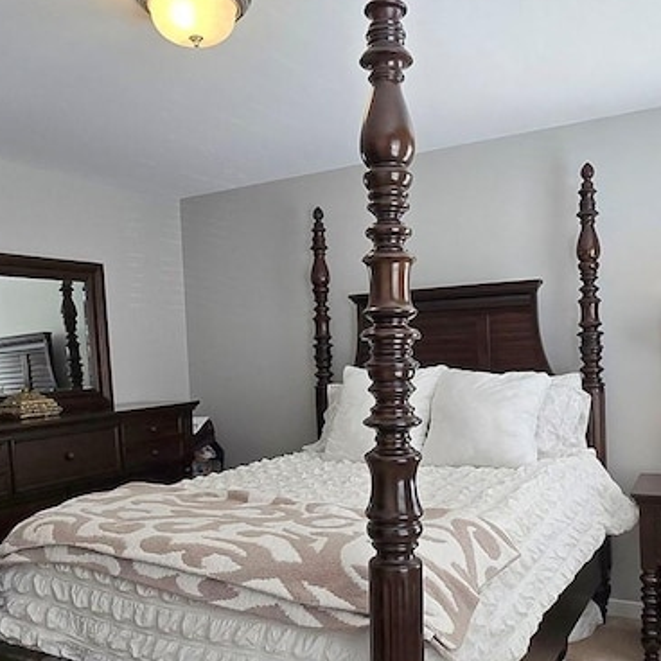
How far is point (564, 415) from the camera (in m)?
3.168
